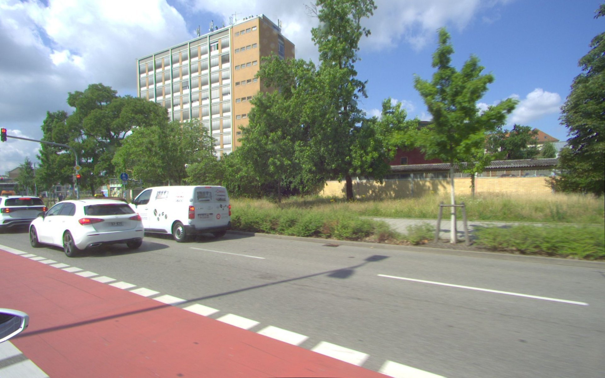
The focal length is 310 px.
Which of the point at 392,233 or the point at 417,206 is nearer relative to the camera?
the point at 392,233

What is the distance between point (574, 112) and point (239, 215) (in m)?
17.3

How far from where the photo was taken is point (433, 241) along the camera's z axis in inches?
366

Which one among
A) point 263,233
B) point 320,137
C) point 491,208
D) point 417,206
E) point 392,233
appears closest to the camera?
point 392,233

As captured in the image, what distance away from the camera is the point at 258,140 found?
18610 millimetres

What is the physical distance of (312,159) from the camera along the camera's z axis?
20.9 meters

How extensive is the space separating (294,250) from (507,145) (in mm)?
89817

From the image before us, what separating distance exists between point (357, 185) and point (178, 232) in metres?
23.5

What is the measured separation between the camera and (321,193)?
110ft

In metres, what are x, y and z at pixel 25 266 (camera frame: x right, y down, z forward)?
(-6.02, 1.50, 6.73)

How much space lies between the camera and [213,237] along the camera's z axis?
11499 mm

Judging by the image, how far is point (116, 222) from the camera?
829 centimetres

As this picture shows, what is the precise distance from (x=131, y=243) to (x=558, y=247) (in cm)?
1114

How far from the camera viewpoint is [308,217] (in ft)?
36.0

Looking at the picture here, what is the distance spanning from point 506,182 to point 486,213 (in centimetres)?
1439

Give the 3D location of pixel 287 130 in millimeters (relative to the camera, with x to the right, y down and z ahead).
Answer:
(-1069, -4396, 21891)

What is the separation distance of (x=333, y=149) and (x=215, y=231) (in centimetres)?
1153

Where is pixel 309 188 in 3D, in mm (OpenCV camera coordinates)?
(746, -653, 33862)

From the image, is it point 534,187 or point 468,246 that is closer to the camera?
point 468,246

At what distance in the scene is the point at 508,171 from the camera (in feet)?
83.2

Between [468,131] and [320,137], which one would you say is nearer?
[468,131]

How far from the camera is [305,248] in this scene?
29.7ft

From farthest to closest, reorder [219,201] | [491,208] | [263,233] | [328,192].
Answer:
[328,192] > [491,208] > [263,233] > [219,201]
